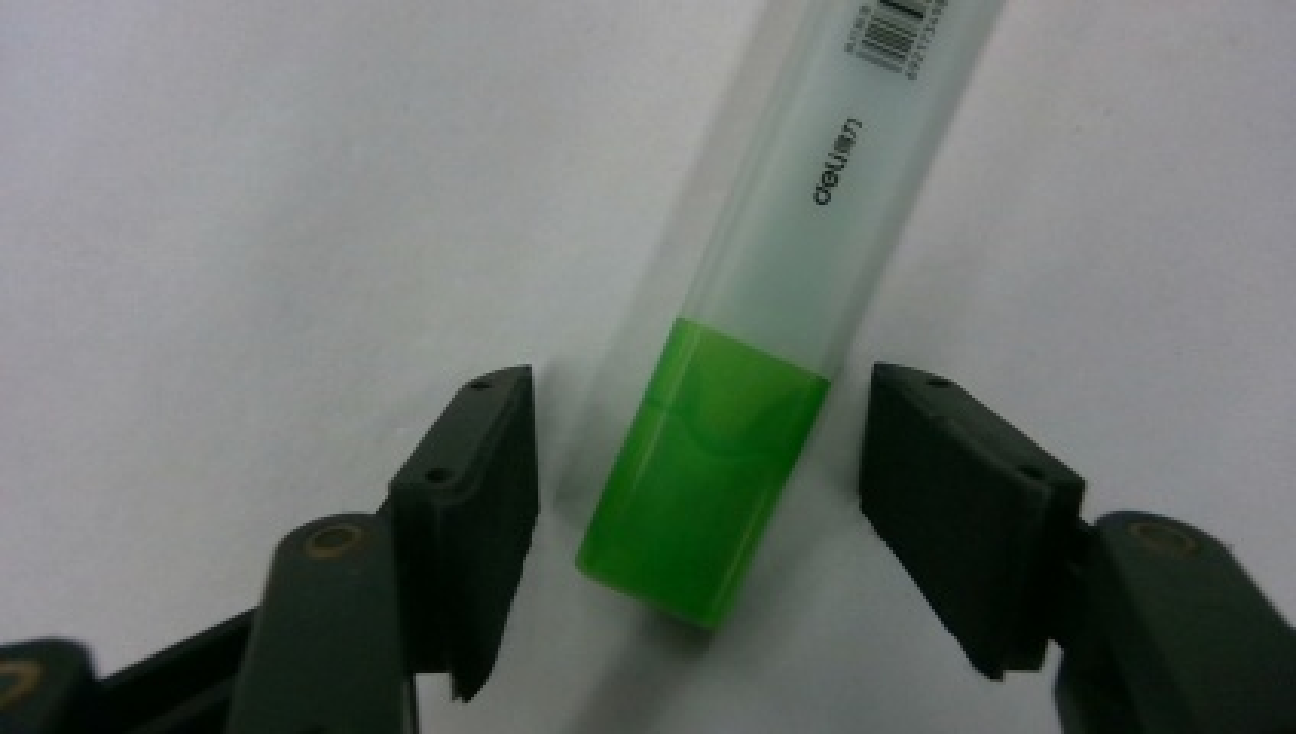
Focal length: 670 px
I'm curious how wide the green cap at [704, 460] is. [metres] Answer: 0.024 metres.
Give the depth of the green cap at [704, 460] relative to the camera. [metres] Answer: 0.096 metres.
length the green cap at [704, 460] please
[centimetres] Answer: 4.0 centimetres.
